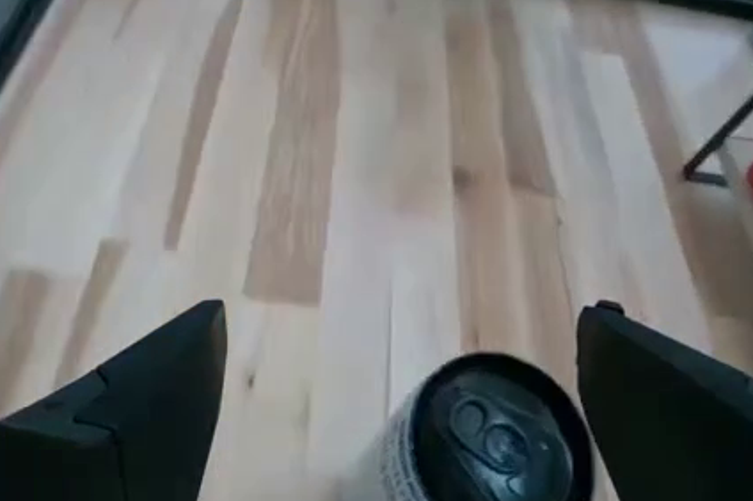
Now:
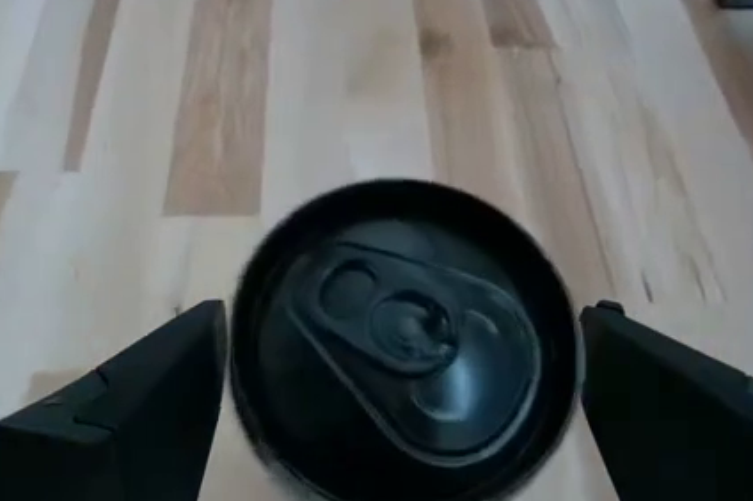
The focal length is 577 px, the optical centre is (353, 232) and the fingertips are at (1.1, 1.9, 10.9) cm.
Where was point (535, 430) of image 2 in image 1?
out of view
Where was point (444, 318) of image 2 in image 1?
[523, 444]
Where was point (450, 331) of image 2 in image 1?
[526, 451]
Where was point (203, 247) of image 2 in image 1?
[274, 331]
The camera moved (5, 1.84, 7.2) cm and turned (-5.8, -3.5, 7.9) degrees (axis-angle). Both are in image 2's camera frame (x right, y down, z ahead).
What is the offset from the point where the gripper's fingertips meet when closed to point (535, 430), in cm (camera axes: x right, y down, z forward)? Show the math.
Same point in image 1: out of view, so can't triangulate
Depth by eye ≈ 9.8 cm
Right of the camera = (x − centre x) × depth / focal length = (535 − 353) × 9.8 / 577 = 3.1 cm
Down from the camera = (y − centre y) × depth / focal length = (430 − 232) × 9.8 / 577 = 3.4 cm
From the fingertips = (right, down, depth) − fingertips = (3.1, 3.4, 9.8) − (1.1, 1.9, 10.9) = (2.0, 1.5, -1.1) cm
Between the fingers? maybe
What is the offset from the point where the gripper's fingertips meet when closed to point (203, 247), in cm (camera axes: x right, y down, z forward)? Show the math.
Same point in image 1: (274, 331)
Lens distortion: small
With the camera's turn undone = (274, 331) rotated by (5.8, 3.5, -7.9) degrees = (320, 279)
Disparity in x = 320 − 203 = 117 px
Pixels from centre = 320 − 353 = -33 px
Depth = (focal length × move right − pixels from centre × move ahead) / disparity = (577 × 5 − (-33) × 7.2) / 117 = (2885 − (-237.6)) / 117 = 3122.6 / 117 = 26.7 cm
Right of the camera = (x − centre x) × depth / focal length = (203 − 353) × 26.7 / 577 = -6.9 cm
Down from the camera = (y − centre y) × depth / focal length = (247 − 232) × 26.7 / 577 = 0.7 cm
From the fingertips = (right, down, depth) − fingertips = (-6.9, 0.7, 26.7) − (1.1, 1.9, 10.9) = (-8.0, -1.2, 15.8) cm
Between the fingers? no
